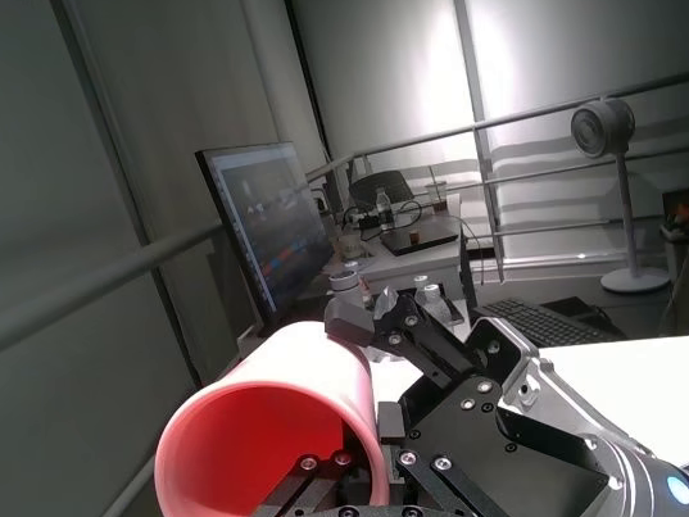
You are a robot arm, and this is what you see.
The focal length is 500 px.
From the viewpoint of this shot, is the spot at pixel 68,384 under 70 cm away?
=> no
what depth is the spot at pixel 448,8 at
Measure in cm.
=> 277.7 cm.
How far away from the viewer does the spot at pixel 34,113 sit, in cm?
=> Close to 100.9 cm.
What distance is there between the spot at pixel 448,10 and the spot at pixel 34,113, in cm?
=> About 238.4 cm, straight-line.
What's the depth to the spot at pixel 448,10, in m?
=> Around 2.780 m.
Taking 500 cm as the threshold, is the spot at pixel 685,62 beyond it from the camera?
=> no
